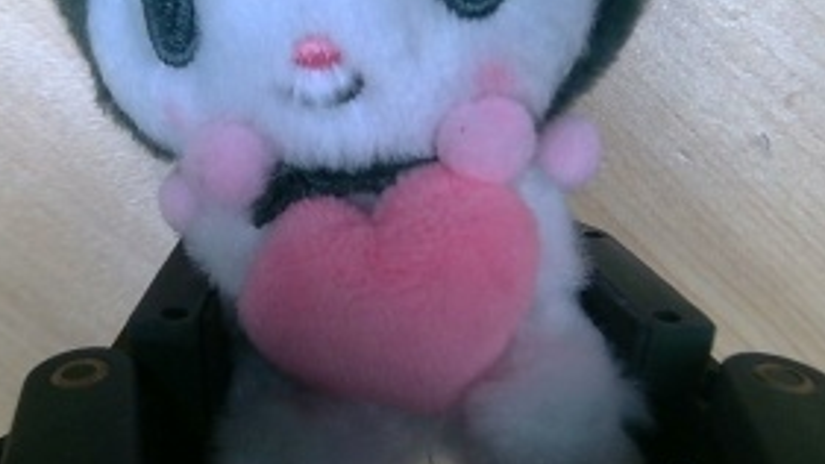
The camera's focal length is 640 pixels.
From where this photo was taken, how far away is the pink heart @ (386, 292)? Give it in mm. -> 62 millimeters
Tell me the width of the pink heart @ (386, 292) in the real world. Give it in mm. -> 27 millimeters
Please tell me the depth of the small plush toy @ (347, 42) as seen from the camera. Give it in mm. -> 58 millimeters
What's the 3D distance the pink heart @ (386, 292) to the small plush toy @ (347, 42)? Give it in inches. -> 0.9 inches
